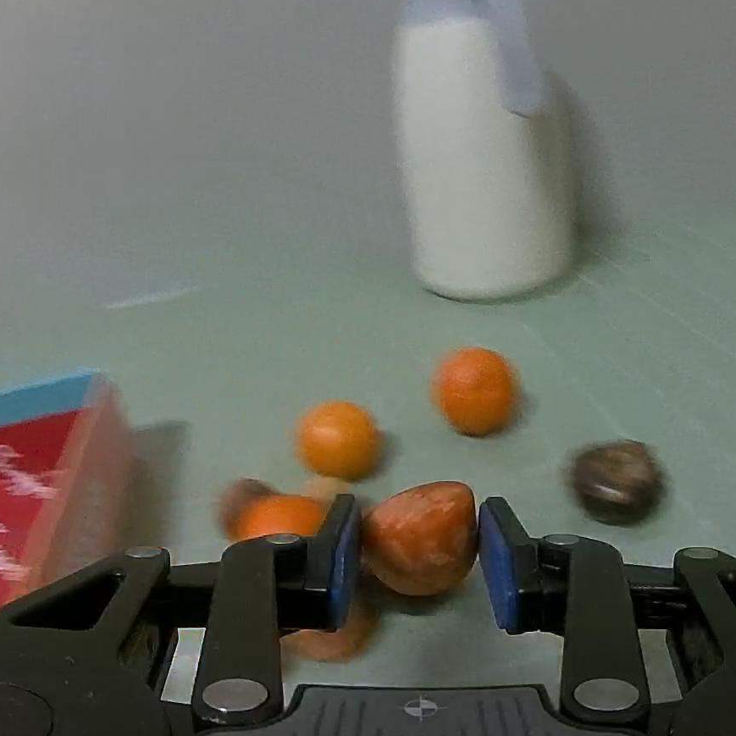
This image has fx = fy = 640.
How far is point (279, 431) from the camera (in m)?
0.353
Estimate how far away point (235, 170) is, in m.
0.524
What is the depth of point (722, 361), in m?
0.352
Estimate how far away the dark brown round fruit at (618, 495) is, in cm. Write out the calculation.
Actual span ≈ 3.5 cm
Endpoints: (611, 441), (622, 525)
Span in pixels = √((622 - 611)² + (525 - 441)²) = 85 px
Depth = focal length × actual span / span in pixels = 640 × 3.5 / 85 = 26.4 cm
